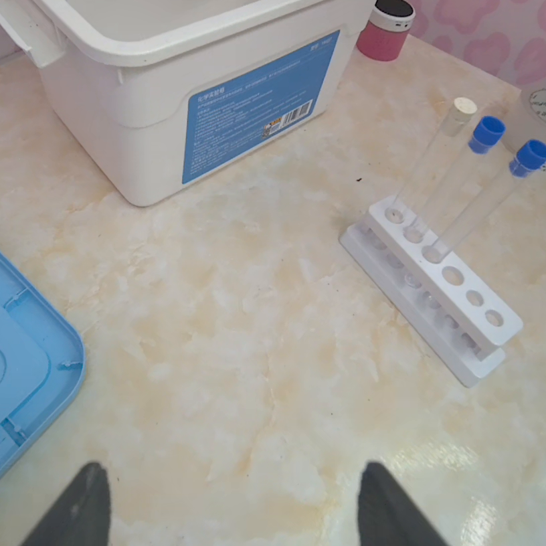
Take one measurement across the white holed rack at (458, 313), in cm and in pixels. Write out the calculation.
Real span ≈ 6.3 cm
Edges: (403, 315), (461, 260)
Span in the image = sqrt((461 - 403)^2 + (315 - 260)^2) = 80 px
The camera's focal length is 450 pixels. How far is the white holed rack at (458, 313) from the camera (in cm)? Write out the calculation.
Depth = focal length * real span / span in the image = 450 * 6.3 / 80 = 35.4 cm
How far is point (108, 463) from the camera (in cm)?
29.8
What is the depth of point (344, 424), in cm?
32.9
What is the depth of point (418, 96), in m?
0.58
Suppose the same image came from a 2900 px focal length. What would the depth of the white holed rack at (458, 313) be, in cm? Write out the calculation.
Depth = focal length * real span / span in the image = 2900 * 6.3 / 80 = 228.4 cm
